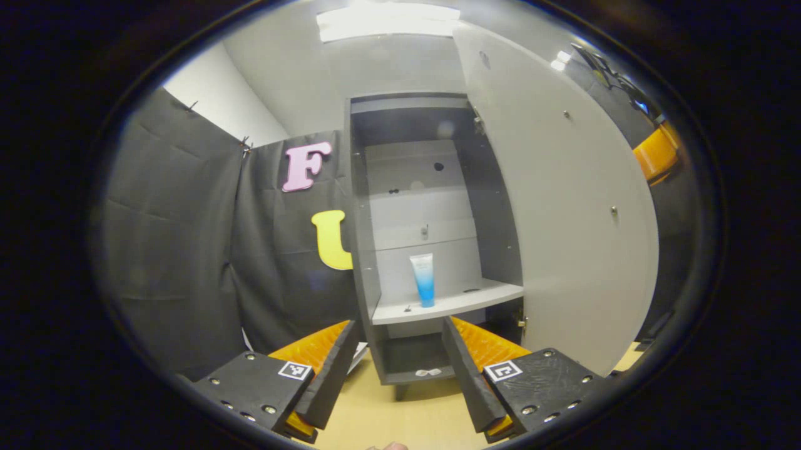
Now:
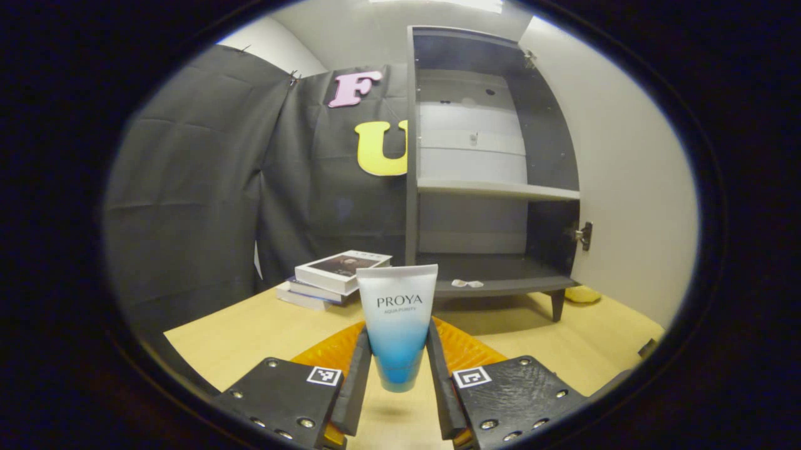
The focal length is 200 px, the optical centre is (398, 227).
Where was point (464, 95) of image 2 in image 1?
[412, 178]
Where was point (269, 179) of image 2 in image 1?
[239, 271]
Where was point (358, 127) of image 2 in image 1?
[314, 218]
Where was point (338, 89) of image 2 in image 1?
[290, 168]
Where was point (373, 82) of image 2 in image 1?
[323, 158]
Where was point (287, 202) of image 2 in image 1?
[262, 293]
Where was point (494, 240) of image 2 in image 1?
hidden
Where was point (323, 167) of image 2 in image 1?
[288, 259]
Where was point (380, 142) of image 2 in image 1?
[338, 234]
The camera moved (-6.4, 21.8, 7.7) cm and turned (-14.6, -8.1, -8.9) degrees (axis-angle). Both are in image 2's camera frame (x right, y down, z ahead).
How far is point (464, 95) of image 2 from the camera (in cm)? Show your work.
In image 1: (412, 178)
Lens distortion: too large to triangulate
Depth by eye: about 60.8 cm
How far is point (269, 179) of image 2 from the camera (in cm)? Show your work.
In image 1: (239, 271)
Lens distortion: too large to triangulate
Depth by eye: about 93.7 cm
